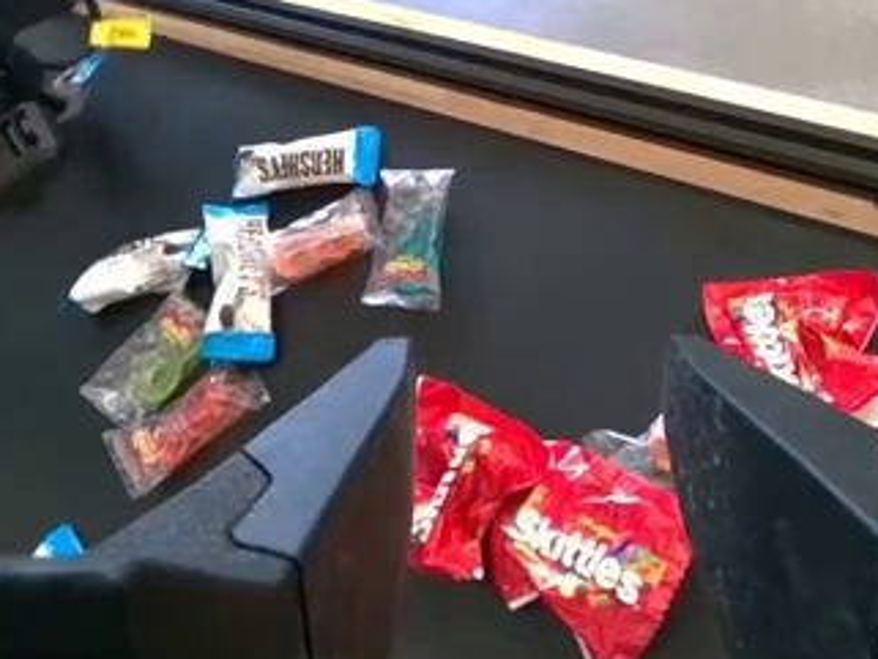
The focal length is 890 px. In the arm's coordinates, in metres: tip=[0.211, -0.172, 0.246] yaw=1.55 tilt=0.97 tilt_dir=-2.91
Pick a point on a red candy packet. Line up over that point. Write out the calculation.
Red candy packet: pixel (480, 449)
Spot straight below the gripper: (739, 637)
Gap right in the picture ≈ -0.088 m
Gap up in the picture ≈ 0.070 m
Picture right, in the arm's axes = (cos(yaw), sin(yaw)) = (cos(1.55), sin(1.55)) = (0.021, 1.000)
Picture up, in the arm's axes = (-sin(yaw), cos(yaw)) = (-1.000, 0.021)
Move = gap right * picture right + gap up * picture up = -0.088 * (0.021, 1.000) + 0.070 * (-1.000, 0.021) = (-0.072, -0.087) m
Goal = tip + move = (0.211, -0.172) + (-0.072, -0.087) = (0.139, -0.259) m
Length of the move = sqrt((-0.072)^2 + (-0.087)^2) = 0.113 m
Already lined up (within 0.02 m)? 0.113 >= 0.02, so no
